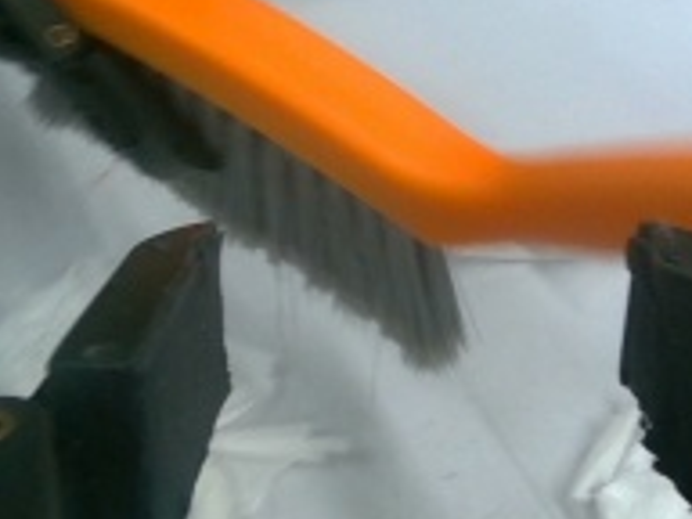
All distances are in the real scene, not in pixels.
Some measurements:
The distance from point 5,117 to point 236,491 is 176 mm.
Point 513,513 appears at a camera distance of 238 mm.
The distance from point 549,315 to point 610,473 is 58 mm.
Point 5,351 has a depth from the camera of 254 mm.
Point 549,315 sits 277 mm from the camera.
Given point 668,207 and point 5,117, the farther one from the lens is point 5,117.
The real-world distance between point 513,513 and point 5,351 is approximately 168 mm.
